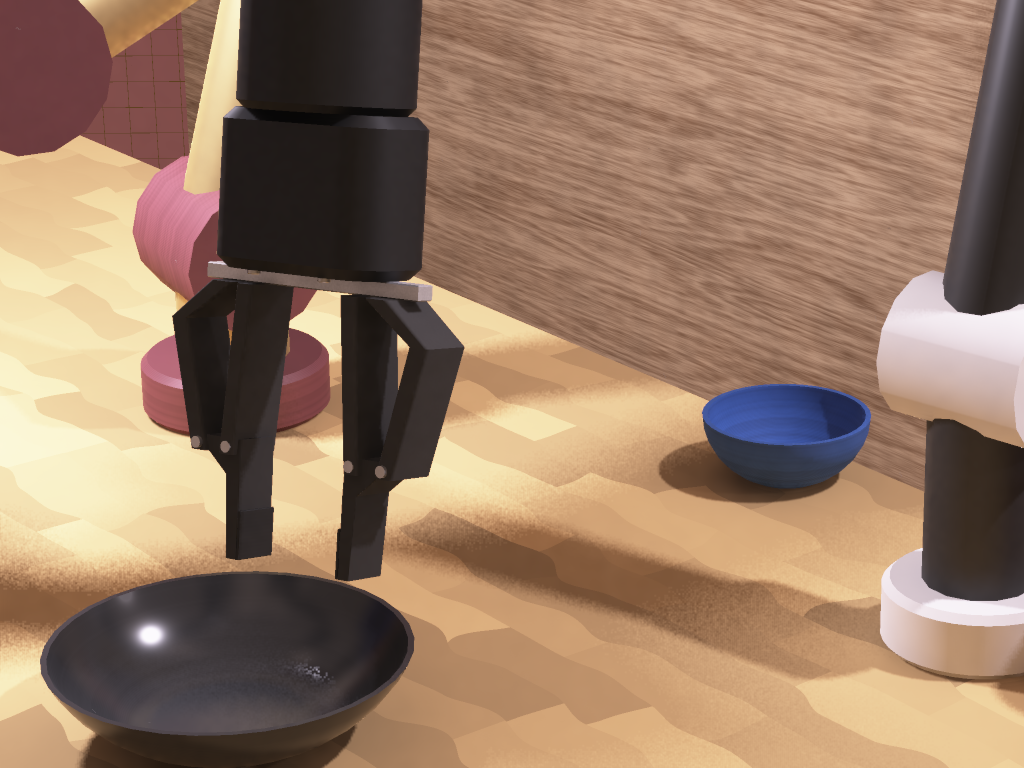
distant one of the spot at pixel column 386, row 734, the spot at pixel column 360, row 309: the spot at pixel column 386, row 734
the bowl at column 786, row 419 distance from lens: 173 cm
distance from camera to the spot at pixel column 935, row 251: 215 cm
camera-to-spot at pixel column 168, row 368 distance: 179 cm
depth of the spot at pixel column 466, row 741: 140 cm
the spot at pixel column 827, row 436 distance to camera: 172 cm
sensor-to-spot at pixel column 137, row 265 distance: 208 cm
